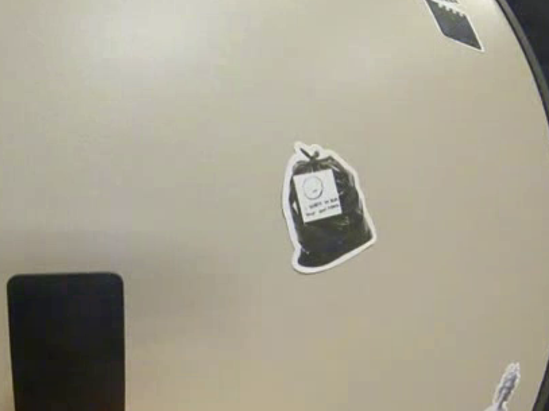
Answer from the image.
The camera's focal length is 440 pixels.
[request] Is the gap between the camera and point x=31, y=353 smaller than 4 centimeters? Write 1 for yes and 0 for no.
[reply] 0
[request] Estimate how far from the lens point x=154, y=169 is. Report lengths in cm. Digits only.
[reply] 15.6
[request] Which of point x=182, y=367 and point x=327, y=41 is at the greater distance from the camera?
[reply] point x=327, y=41
[request] Work out how far point x=368, y=65 is from the camera's viewpoint. Report lengths in cm. Digits only.
[reply] 20.8
[request] I'd like to know which is nearer the camera: point x=201, y=7 or point x=410, y=182.
[reply] point x=201, y=7
[request] Point x=201, y=7 and point x=154, y=169: distance in cm? Digits only.
[reply] 8.9
